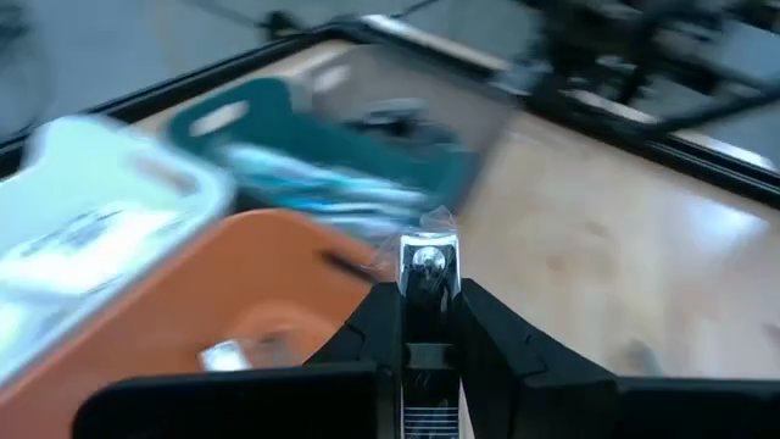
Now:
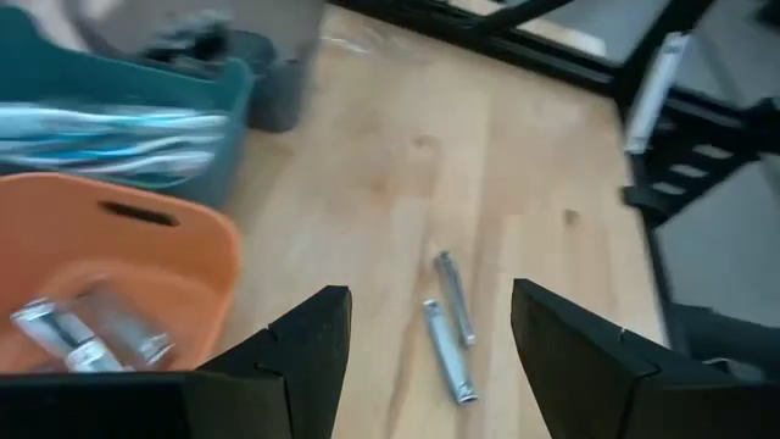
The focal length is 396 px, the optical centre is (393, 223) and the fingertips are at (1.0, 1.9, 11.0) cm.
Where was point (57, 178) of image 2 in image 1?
[290, 219]
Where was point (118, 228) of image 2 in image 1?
[319, 277]
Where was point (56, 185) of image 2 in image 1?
[287, 226]
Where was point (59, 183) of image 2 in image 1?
[290, 224]
